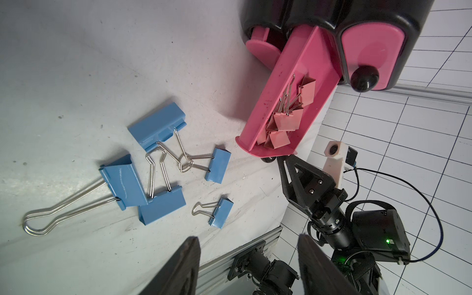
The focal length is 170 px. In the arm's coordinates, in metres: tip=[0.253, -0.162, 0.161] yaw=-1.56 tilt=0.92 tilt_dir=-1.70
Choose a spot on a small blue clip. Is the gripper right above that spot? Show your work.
Small blue clip: pixel (118, 173)
Where the gripper would land: (130, 151)
Offset right in the image ≈ -0.018 m
Offset up in the image ≈ -0.009 m
Image right, in the arm's axes = (cos(yaw), sin(yaw)) = (cos(-1.56), sin(-1.56)) = (0.011, -1.000)
Image up, in the arm's axes = (-sin(yaw), cos(yaw)) = (1.000, 0.011)
Move = offset right · image right + offset up · image up = -0.018 · (0.011, -1.000) + (-0.009) · (1.000, 0.011) = (-0.009, 0.018) m
Target = tip + move = (0.253, -0.162) + (-0.009, 0.018) = (0.244, -0.144) m
Length of the move = √((-0.009)² + 0.018²) = 0.02012 m
Lined up (within 0.02 m)? 0.02012 ≥ 0.02, so no
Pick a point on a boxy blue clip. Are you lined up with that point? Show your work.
Boxy blue clip: pixel (154, 128)
Where the gripper would land: (130, 151)
Offset right in the image ≈ 0.024 m
Offset up in the image ≈ 0.019 m
Image right, in the arm's axes = (cos(yaw), sin(yaw)) = (cos(-1.56), sin(-1.56)) = (0.011, -1.000)
Image up, in the arm's axes = (-sin(yaw), cos(yaw)) = (1.000, 0.011)
Move = offset right · image right + offset up · image up = 0.024 · (0.011, -1.000) + 0.019 · (1.000, 0.011) = (0.019, -0.024) m
Target = tip + move = (0.253, -0.162) + (0.019, -0.024) = (0.272, -0.186) m
Length of the move = √(0.019² + (-0.024)²) = 0.031 m
Lined up (within 0.02 m)? 0.031 ≥ 0.02, so no
